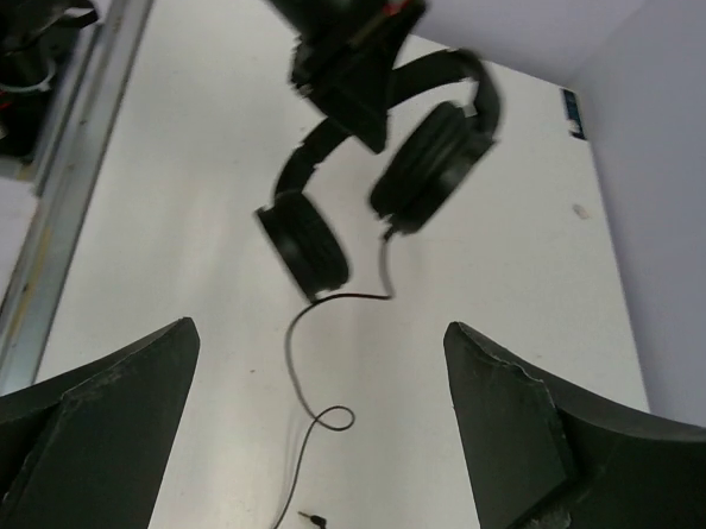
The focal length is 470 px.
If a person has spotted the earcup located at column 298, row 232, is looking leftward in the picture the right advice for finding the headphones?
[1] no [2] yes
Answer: 1
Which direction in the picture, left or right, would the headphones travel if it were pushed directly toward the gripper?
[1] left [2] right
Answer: 1
